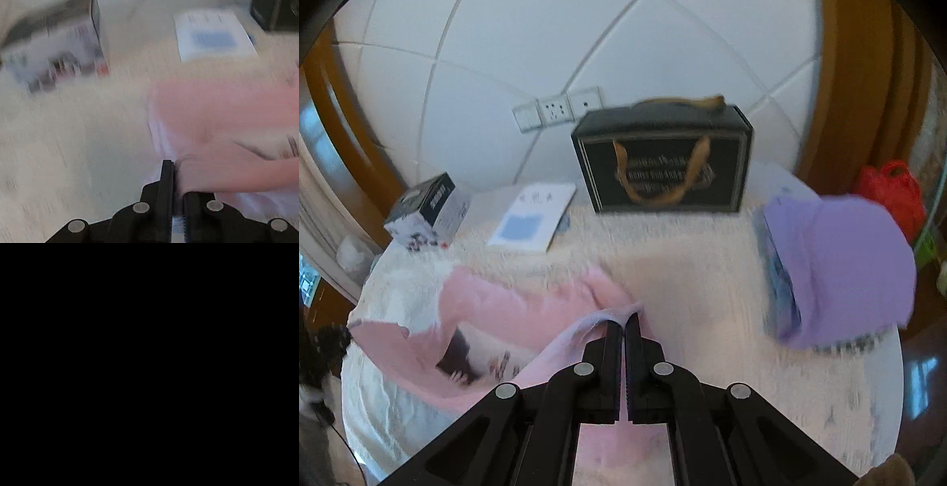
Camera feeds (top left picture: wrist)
Straight-line distance, the surface at <28, 63> to the surface at <278, 45>?

My estimate is 22 inches.

Can you see whether the surface at <73, 51> or the surface at <11, 101> is farther from the camera?

The surface at <11, 101>, by depth.

What is the distance between the camera and the surface at <28, 63>?

That's 14 inches.

the depth at the surface at <275, 61>?

15 inches, roughly.

How far does the camera sit from the surface at <6, 132>?

Somewhere near 16 inches.

